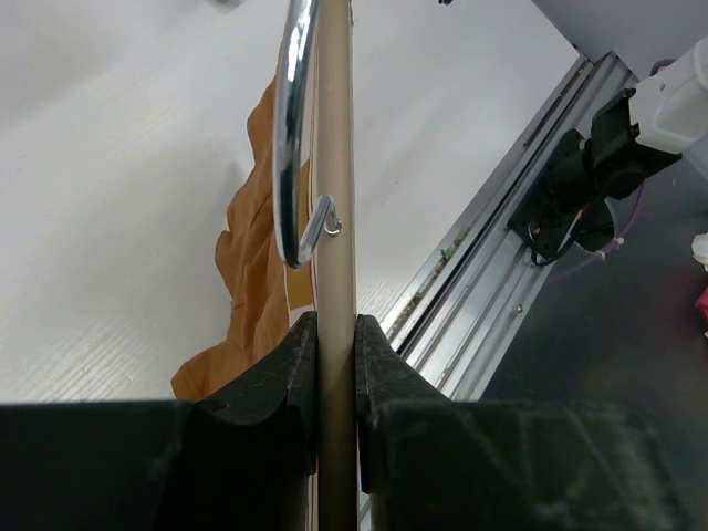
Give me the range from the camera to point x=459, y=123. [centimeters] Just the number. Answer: 52.4
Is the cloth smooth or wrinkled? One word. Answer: Wrinkled
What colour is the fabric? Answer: The fabric is brown.
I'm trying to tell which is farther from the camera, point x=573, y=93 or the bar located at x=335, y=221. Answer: point x=573, y=93
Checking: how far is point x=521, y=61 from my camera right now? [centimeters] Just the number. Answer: 59.9
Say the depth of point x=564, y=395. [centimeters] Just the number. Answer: 48.3
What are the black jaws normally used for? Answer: Gripping and holding objects
